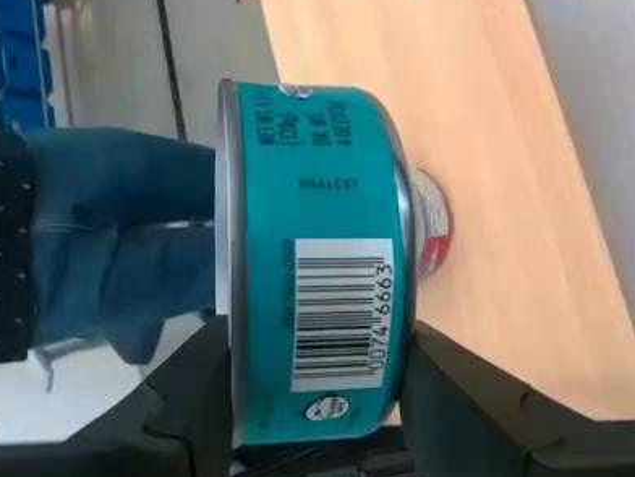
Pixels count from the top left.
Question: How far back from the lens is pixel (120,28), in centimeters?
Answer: Approximately 289.5 centimeters.

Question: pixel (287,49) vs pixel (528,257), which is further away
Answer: Pixel (287,49).

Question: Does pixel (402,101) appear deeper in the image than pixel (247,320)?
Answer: Yes.

